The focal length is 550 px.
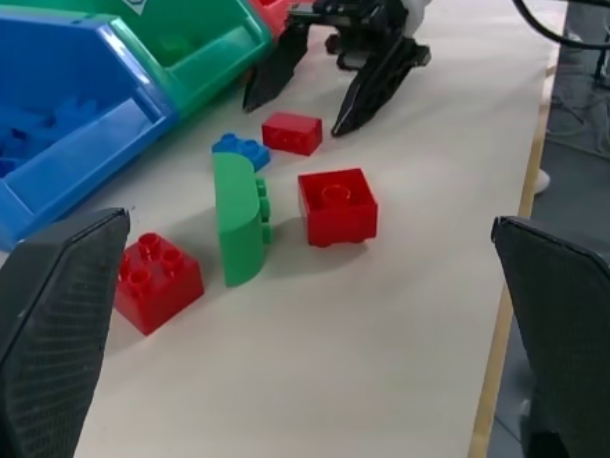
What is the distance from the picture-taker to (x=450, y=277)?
229 millimetres

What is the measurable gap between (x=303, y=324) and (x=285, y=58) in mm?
220

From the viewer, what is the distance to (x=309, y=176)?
251 millimetres

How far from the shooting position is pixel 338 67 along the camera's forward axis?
0.392 meters

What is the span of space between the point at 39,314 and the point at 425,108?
31.3cm

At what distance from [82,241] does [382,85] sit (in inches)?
11.05

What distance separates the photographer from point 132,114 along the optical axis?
0.914ft

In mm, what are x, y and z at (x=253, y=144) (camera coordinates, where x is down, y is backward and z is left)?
(-49, -306, 30)

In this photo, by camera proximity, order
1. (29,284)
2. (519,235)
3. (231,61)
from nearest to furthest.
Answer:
(29,284) → (519,235) → (231,61)

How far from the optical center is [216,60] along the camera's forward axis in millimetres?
332

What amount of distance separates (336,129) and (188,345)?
164 millimetres

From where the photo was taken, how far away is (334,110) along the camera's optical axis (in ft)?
1.150

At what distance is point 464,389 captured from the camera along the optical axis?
188 millimetres

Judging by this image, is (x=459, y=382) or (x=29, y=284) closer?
(x=29, y=284)

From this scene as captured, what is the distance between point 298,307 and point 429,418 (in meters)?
0.067

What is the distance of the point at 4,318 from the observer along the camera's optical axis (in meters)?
0.061

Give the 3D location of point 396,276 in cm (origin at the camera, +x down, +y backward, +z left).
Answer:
(1.9, -23.3, -3.8)

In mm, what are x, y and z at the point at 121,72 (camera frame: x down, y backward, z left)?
(-86, -287, 101)

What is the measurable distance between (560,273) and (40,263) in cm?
7.3

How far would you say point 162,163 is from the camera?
316mm

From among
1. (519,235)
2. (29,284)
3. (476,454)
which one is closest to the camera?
(29,284)

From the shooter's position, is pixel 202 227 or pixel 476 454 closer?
pixel 476 454

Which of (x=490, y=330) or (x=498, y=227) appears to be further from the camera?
(x=490, y=330)
